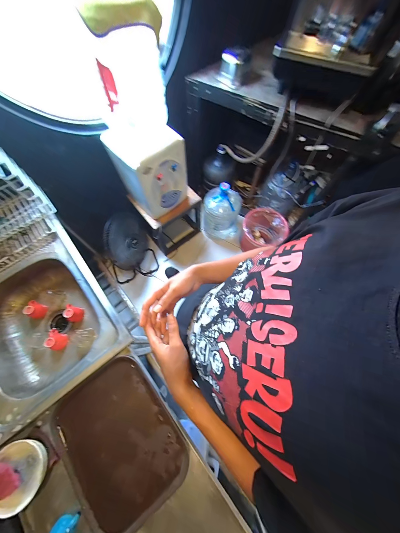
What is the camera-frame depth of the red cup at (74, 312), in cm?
79.9
